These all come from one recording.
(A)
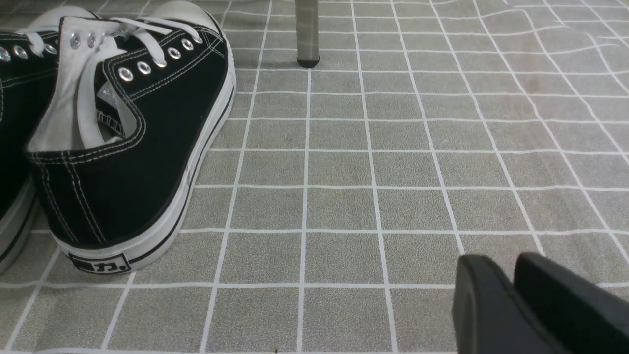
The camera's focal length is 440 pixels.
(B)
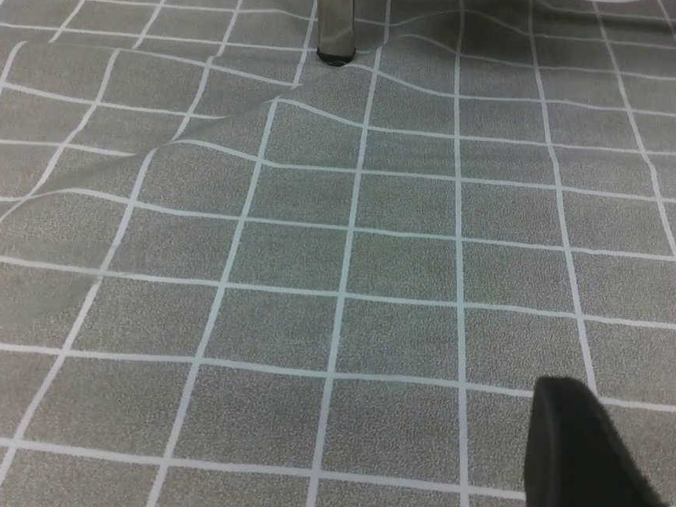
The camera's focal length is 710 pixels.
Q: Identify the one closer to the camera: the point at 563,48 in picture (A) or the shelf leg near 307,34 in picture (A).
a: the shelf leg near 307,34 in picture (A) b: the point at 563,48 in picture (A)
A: a
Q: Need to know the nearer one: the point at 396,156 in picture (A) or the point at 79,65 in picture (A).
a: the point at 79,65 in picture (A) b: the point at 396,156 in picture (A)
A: a
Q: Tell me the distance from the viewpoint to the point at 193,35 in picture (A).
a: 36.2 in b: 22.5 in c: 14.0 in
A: c
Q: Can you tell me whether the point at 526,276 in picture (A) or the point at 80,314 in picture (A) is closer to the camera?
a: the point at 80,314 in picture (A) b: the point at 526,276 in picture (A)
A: b
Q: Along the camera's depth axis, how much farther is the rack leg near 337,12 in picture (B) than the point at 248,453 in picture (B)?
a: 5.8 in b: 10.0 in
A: a
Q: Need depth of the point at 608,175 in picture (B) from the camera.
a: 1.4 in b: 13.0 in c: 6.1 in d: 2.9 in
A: b
